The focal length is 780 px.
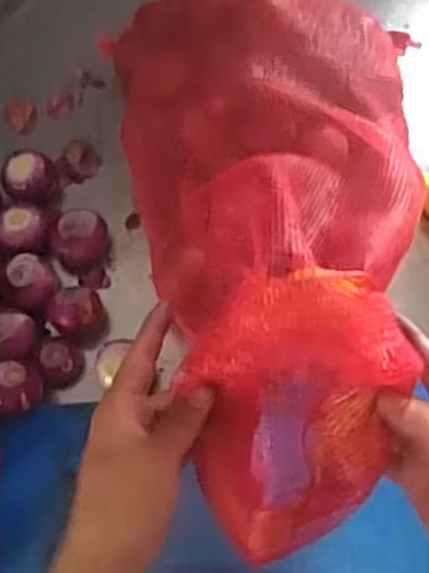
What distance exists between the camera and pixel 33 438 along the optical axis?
688mm

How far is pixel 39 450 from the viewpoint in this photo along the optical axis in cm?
68.9

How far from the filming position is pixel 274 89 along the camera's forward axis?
0.66 metres

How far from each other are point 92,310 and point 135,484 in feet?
0.83

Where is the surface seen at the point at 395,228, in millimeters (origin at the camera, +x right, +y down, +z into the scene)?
(124, -40, 535)

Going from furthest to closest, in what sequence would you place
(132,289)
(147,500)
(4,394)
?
(132,289), (4,394), (147,500)

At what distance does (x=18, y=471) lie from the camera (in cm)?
67.0

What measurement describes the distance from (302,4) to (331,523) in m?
0.44

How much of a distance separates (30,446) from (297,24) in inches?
16.89

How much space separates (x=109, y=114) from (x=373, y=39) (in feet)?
0.88

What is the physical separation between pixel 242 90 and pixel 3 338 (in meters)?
0.29

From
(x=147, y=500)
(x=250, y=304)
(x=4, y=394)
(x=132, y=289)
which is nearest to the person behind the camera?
(x=250, y=304)

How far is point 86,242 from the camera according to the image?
72.1 centimetres

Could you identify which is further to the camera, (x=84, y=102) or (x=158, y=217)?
(x=84, y=102)

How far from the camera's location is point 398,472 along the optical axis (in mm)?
525

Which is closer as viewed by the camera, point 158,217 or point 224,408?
point 224,408

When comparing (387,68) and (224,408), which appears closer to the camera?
(224,408)

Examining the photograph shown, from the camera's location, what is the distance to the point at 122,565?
0.47 metres

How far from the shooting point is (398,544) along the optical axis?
24.55 inches

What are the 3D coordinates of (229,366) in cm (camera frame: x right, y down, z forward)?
(0.9, 4.6, 44.2)

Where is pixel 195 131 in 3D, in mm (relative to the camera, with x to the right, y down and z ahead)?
(-16, -134, 684)

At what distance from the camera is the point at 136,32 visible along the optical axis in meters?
0.74

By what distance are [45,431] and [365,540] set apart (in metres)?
0.29
